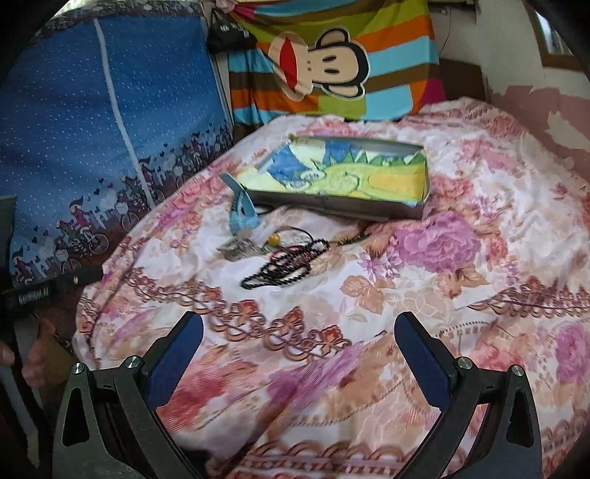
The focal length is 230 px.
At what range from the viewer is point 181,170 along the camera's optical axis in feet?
3.414

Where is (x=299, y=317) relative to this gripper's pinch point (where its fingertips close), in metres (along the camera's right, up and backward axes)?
(0.002, -0.029, -0.080)

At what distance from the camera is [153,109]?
0.780 metres

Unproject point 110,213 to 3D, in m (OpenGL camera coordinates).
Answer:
(-0.794, 0.151, -0.715)

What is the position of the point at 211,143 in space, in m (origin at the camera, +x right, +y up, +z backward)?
(-0.518, 0.635, -1.201)

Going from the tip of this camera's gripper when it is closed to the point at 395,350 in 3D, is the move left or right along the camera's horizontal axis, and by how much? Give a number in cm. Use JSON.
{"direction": "right", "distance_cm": 7.7}

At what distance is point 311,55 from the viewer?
46.68 inches

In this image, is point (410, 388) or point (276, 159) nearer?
point (410, 388)

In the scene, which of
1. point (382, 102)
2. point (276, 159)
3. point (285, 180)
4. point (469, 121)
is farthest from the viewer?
point (382, 102)

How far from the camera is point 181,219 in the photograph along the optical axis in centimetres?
42.8

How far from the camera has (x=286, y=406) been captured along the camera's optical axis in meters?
0.139

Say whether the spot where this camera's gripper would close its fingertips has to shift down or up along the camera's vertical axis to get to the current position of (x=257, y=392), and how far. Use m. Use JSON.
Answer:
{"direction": "down", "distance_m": 0.070}

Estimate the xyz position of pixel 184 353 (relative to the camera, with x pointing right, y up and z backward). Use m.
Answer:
(-0.049, -0.046, -0.083)

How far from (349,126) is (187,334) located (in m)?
0.889

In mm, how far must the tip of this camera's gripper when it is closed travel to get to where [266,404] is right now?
80

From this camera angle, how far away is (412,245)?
27.0cm

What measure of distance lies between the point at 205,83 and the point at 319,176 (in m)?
1.204

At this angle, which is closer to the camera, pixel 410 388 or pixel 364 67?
pixel 410 388

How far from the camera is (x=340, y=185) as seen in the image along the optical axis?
41.4 cm

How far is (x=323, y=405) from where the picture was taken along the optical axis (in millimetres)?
139

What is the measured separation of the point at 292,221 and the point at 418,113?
124.5 cm

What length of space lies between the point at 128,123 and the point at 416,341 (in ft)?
3.824

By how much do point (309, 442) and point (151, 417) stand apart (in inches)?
5.11

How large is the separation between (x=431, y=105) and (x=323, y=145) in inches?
43.62

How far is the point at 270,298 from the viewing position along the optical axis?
0.762ft

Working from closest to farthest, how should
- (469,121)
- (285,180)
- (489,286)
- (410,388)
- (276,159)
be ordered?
1. (410,388)
2. (489,286)
3. (285,180)
4. (276,159)
5. (469,121)
